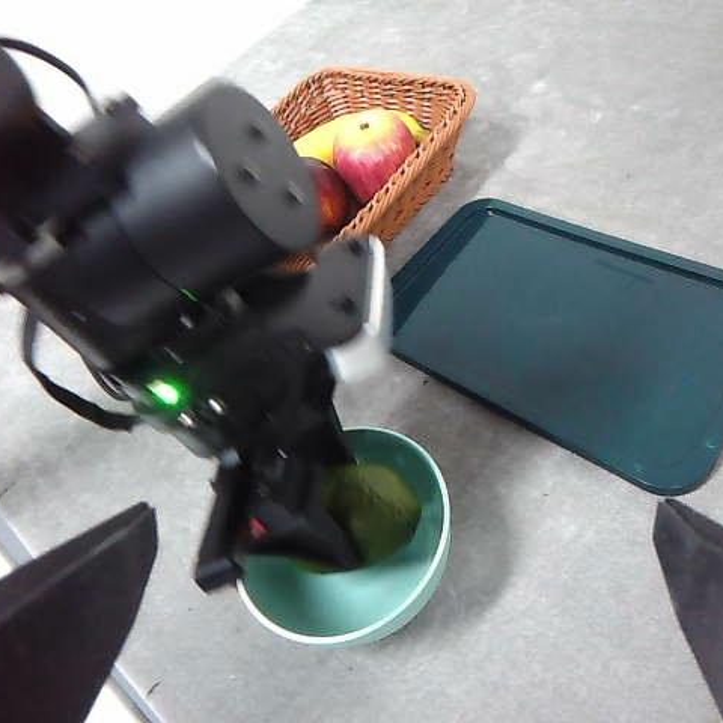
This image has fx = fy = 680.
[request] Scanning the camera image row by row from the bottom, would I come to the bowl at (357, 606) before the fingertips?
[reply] Yes.
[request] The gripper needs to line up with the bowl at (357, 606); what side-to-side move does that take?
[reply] Relative to the jaws, the side-to-side position of the bowl at (357, 606) is 0.026 m to the left.
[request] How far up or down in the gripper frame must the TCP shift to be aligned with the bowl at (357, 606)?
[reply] In the gripper's own frame, the vertical correction needed to align with the bowl at (357, 606) is 0.185 m down.
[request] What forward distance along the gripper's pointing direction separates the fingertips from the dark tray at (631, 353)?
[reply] The along-axis distance from the fingertips to the dark tray at (631, 353) works out to 0.299 m.
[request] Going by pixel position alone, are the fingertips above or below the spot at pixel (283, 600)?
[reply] The fingertips appear above the spot at pixel (283, 600) in the shot.
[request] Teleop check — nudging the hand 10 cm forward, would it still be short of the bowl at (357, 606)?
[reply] yes
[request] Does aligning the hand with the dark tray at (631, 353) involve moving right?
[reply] yes
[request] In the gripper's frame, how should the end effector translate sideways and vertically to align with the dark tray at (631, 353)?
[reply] To center the dark tray at (631, 353) on the tool axis, the gripper moves 0.143 m to the right and 0.080 m down.
